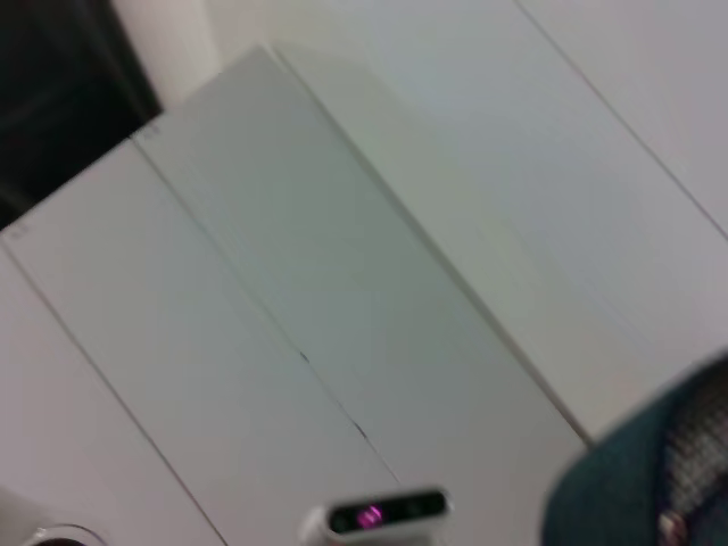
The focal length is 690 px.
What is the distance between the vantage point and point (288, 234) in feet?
4.432

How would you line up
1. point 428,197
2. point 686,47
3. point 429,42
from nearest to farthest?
1. point 686,47
2. point 429,42
3. point 428,197

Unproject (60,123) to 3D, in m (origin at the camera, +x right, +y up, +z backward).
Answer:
(-1.484, 0.735, -3.322)

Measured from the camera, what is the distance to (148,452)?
1.299 m

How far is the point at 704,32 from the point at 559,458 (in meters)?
0.998

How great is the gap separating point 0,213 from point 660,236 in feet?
11.074

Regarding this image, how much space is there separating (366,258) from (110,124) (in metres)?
2.457

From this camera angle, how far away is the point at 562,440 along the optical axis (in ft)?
4.408

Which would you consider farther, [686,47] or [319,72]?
[319,72]

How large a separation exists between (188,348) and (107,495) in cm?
30.2

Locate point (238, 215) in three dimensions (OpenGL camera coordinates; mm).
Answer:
(-261, 121, -1350)

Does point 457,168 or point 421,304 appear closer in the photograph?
point 457,168

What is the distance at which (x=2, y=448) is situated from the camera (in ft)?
4.171

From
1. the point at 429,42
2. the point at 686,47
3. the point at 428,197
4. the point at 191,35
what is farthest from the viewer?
the point at 191,35

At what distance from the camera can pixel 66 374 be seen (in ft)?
4.255

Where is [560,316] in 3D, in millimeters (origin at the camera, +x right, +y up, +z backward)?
(289, -61, -1058)

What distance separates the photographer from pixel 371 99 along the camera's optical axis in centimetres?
110.8

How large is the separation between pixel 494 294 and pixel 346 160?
0.395 meters

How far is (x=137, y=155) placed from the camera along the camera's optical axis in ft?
4.431

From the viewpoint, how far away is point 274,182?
4.457ft

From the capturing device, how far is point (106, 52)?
8.911 ft

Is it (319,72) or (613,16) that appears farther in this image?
(319,72)

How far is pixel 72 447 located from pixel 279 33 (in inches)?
33.62
